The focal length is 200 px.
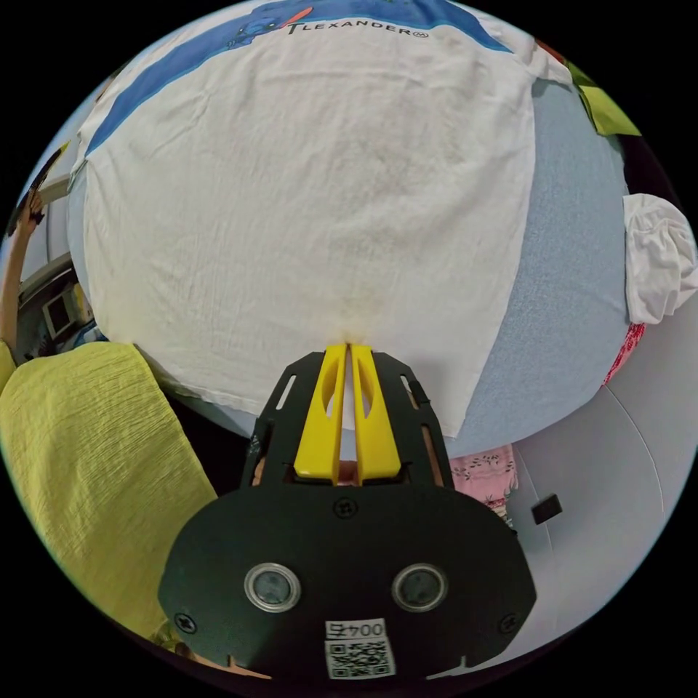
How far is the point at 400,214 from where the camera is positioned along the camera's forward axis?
130mm

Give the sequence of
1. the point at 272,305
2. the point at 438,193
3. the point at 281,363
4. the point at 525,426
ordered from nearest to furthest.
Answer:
the point at 438,193 < the point at 272,305 < the point at 281,363 < the point at 525,426

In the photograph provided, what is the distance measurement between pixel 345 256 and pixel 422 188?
0.082 meters

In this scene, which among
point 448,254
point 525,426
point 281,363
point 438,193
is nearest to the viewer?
point 438,193

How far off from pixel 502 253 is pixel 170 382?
461 millimetres

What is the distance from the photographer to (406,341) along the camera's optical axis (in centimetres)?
18.9

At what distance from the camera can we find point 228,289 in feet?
0.561

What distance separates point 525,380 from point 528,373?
1.2cm

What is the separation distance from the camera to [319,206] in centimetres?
13.1

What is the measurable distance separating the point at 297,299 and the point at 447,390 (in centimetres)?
19.2

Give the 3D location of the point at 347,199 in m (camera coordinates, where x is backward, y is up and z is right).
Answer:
(-0.127, 0.117, -0.003)

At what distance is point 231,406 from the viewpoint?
26.6 cm

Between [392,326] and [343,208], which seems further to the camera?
[392,326]

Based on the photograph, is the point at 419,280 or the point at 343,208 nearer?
the point at 343,208

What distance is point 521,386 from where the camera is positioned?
0.218 meters

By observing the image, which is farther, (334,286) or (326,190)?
(334,286)

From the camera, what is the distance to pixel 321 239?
145 millimetres

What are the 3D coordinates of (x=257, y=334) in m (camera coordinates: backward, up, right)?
(-0.197, 0.021, -0.097)

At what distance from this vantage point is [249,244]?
0.485 ft

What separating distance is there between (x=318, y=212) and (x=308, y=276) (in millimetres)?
53

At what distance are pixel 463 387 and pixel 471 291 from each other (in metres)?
0.115

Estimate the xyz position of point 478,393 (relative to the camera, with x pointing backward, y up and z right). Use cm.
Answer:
(-22.7, -5.0, 16.4)

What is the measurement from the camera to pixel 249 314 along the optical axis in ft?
0.605
